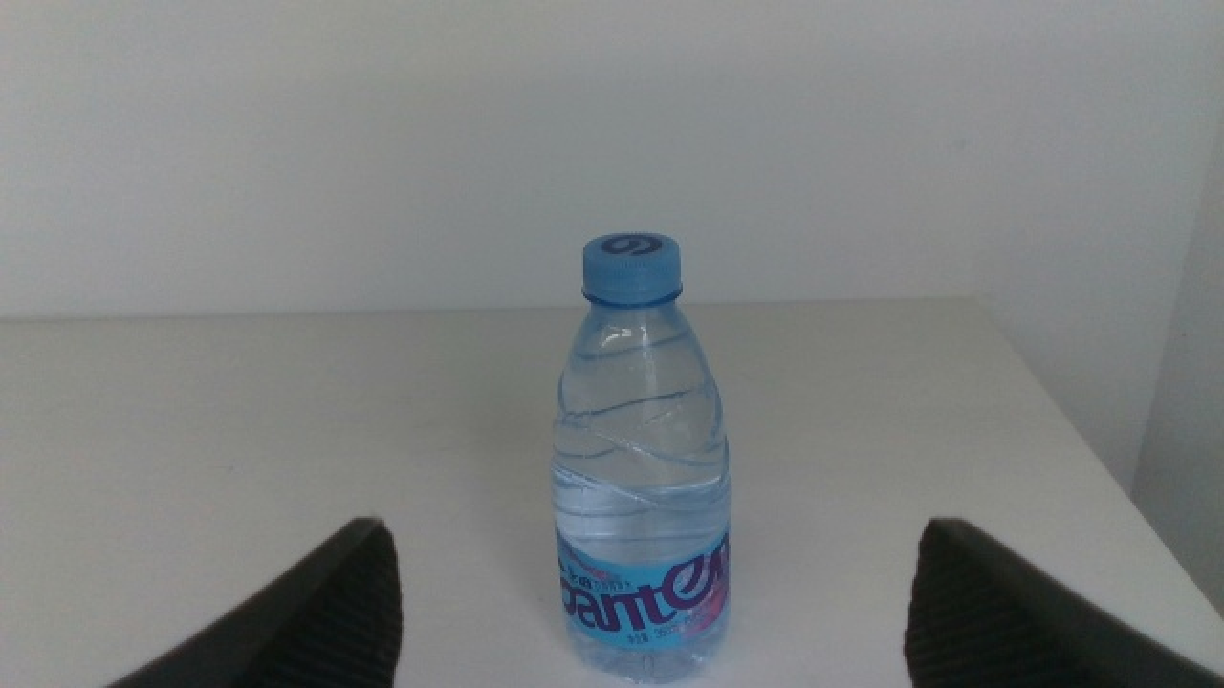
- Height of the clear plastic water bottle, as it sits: 16.4 cm
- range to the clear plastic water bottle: 27.5 cm
